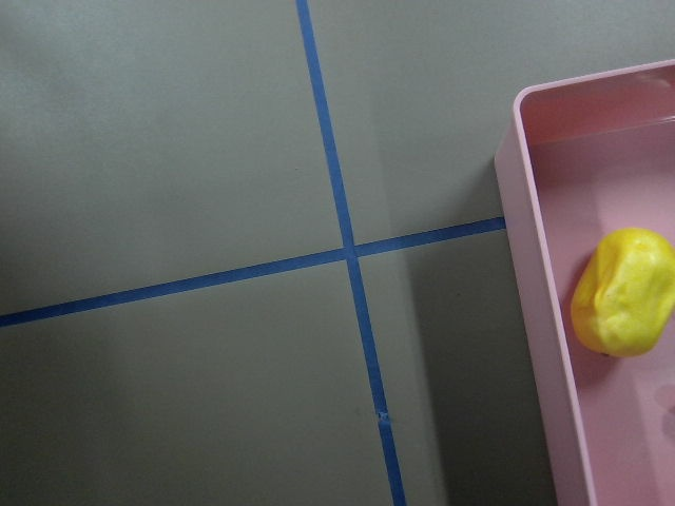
The camera depth at the spot at pixel column 98, row 215 is 42.2 centimetres.
In this image, the depth of the spot at pixel column 263, row 264 is roughly 40.7 centimetres.
Of the spot at pixel column 416, row 391 and the spot at pixel column 643, row 265, the camera is closer to the spot at pixel column 643, row 265.
The spot at pixel column 467, row 459 sits 38.2 centimetres from the camera.
